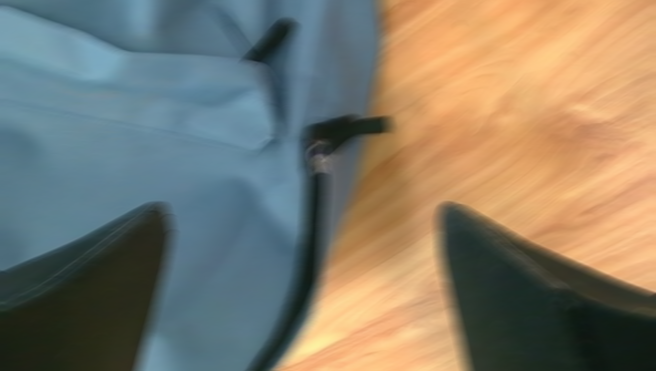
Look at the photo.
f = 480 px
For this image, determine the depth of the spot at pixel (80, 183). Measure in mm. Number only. 274
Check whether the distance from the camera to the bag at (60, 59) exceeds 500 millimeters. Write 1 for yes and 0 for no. 0
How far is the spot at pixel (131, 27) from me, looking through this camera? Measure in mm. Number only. 260
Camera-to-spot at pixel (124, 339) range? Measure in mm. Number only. 113
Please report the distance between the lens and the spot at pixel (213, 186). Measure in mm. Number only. 289
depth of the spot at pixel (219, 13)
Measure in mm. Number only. 282
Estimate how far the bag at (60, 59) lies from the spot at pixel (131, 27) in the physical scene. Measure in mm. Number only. 42
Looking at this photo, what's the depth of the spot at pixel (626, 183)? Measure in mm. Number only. 287
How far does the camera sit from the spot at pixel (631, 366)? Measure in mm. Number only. 64
